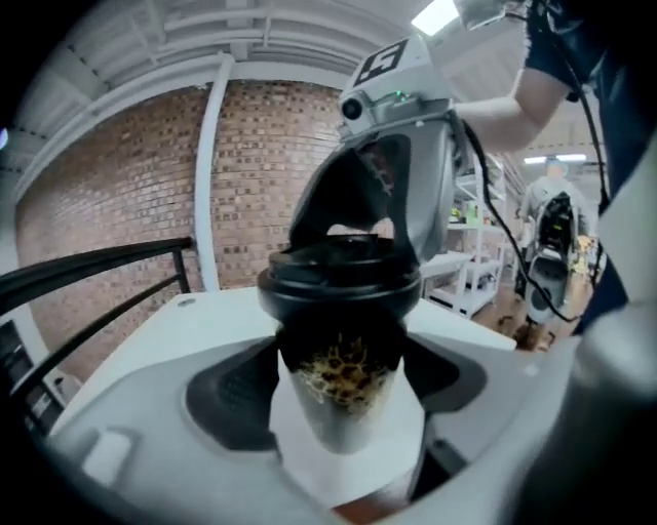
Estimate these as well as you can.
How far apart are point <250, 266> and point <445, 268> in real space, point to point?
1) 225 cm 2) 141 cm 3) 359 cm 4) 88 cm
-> 2) 141 cm
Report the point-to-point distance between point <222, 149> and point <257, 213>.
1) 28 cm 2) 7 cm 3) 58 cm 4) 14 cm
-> 3) 58 cm
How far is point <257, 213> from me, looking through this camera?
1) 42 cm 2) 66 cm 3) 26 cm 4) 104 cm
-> 4) 104 cm
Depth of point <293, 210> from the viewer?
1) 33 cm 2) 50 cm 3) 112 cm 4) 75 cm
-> 3) 112 cm
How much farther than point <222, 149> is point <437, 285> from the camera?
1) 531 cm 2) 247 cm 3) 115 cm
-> 3) 115 cm
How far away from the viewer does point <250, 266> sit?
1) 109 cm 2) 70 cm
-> 1) 109 cm
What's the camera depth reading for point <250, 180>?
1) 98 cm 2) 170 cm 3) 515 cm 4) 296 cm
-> 1) 98 cm
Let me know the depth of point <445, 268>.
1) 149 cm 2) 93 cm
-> 2) 93 cm
